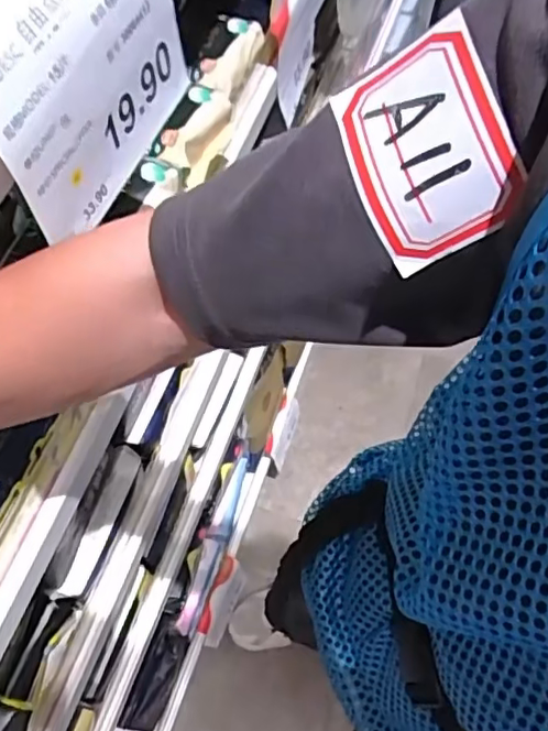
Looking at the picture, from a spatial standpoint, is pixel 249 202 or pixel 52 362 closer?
pixel 249 202

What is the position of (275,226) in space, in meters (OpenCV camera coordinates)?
(0.001, -0.051, 0.241)

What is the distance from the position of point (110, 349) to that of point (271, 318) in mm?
80

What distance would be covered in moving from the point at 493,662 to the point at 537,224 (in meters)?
0.232

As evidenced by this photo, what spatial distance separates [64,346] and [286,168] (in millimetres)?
126

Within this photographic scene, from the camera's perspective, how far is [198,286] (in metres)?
0.264

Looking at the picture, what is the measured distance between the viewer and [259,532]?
4.626 ft

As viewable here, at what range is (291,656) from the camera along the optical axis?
124.2cm

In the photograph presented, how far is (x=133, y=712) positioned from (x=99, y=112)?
928 mm

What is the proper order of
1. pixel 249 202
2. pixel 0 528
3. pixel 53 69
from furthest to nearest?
1. pixel 0 528
2. pixel 53 69
3. pixel 249 202

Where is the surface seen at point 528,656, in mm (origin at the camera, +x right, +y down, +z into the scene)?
(126, 144, 299)

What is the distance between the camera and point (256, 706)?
1.220m

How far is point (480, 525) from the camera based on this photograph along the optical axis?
26.6 cm

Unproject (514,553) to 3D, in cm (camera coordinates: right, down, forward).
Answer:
(9.5, 7.5, 24.4)

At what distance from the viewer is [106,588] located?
2.168 feet

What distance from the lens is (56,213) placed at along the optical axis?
0.298 meters

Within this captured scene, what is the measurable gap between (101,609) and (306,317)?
52.0 centimetres

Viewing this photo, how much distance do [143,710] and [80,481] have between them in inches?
27.02

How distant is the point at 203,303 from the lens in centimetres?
26.7

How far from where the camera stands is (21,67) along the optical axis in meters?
0.259

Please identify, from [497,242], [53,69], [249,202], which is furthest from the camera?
[53,69]

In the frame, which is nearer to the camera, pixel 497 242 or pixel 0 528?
pixel 497 242
